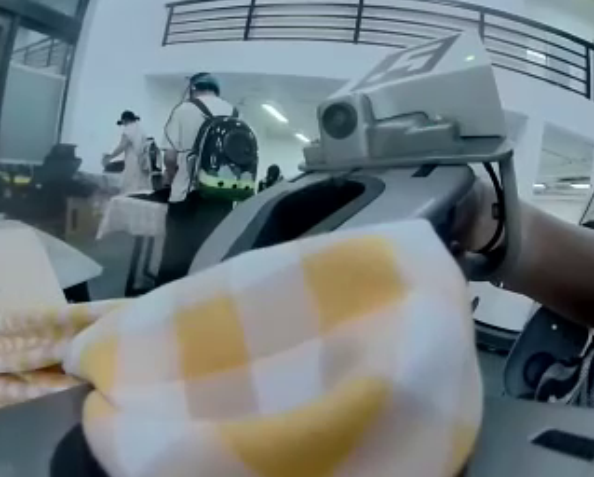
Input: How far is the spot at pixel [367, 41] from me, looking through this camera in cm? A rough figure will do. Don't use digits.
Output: two hundred ninety-eight centimetres
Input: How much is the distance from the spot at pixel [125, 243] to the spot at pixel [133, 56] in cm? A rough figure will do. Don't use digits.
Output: two hundred eighty-five centimetres
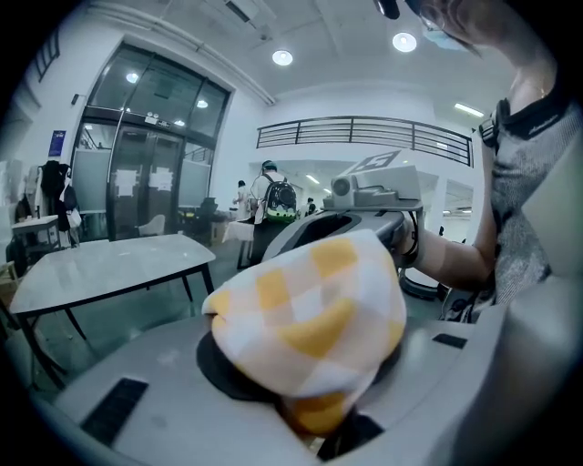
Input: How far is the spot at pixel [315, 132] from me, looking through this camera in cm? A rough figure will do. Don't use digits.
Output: three hundred twenty-three centimetres
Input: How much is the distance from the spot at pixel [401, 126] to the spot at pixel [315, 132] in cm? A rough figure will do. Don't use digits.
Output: two hundred eighteen centimetres
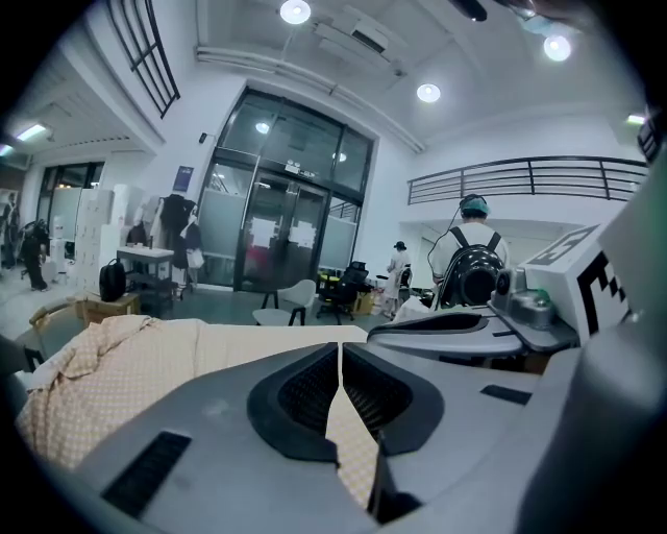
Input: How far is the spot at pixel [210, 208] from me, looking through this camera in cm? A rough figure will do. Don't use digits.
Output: two hundred forty-one centimetres
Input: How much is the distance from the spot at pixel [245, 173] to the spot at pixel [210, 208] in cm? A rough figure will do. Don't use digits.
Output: ninety-six centimetres
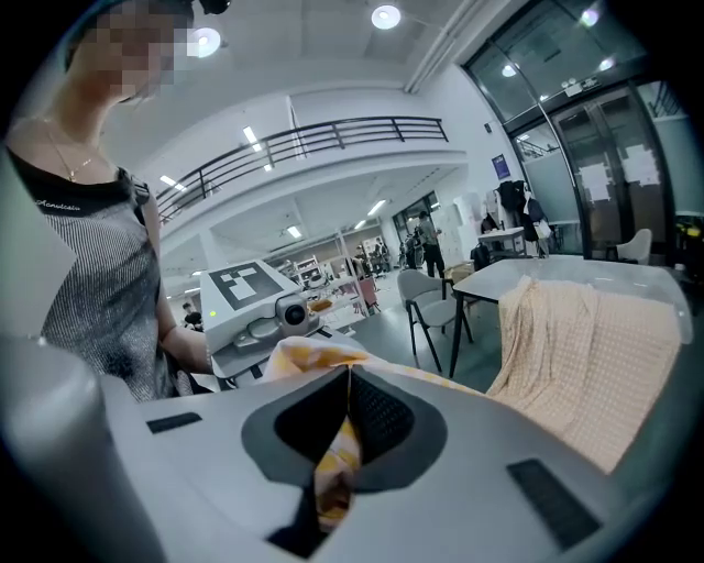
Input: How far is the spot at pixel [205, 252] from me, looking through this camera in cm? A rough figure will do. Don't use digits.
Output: two hundred fourteen centimetres
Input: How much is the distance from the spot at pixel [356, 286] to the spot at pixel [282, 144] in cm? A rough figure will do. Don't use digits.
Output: two hundred ninety centimetres
